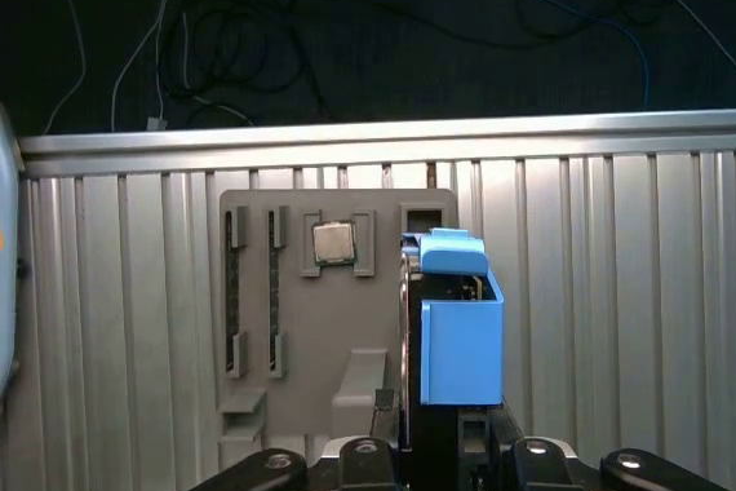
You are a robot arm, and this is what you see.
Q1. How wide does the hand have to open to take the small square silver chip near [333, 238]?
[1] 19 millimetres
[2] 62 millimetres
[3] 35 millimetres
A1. [3]

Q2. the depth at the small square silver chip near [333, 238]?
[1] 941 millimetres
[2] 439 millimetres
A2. [2]

